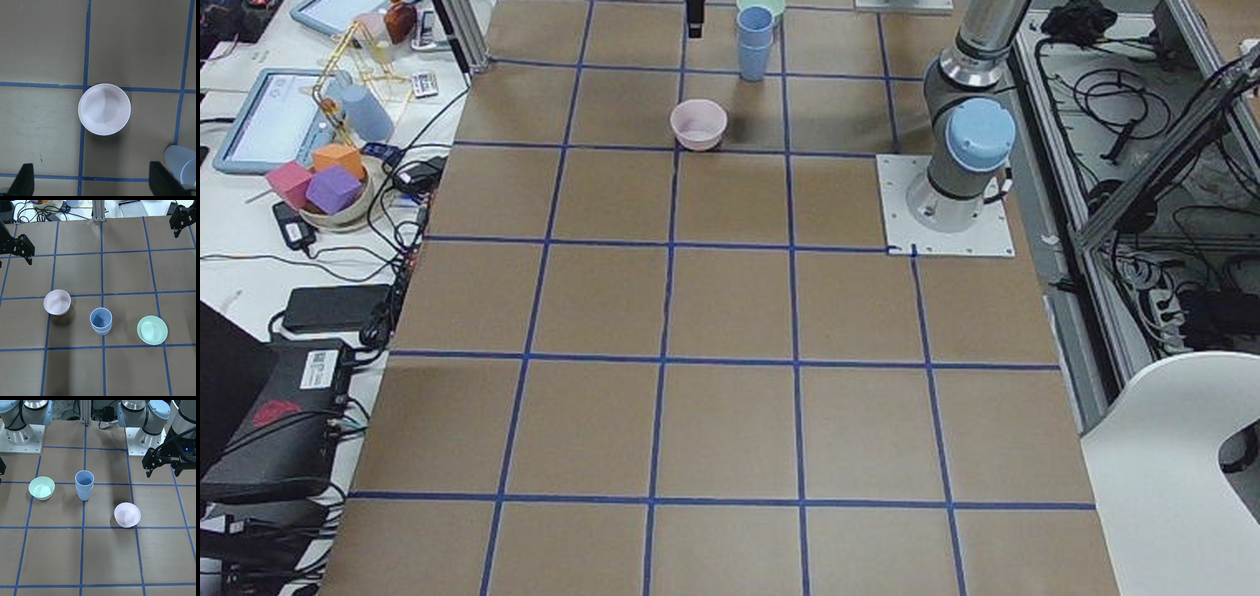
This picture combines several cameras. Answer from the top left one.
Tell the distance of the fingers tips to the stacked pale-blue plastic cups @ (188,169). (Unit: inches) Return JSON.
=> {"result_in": 12.5}
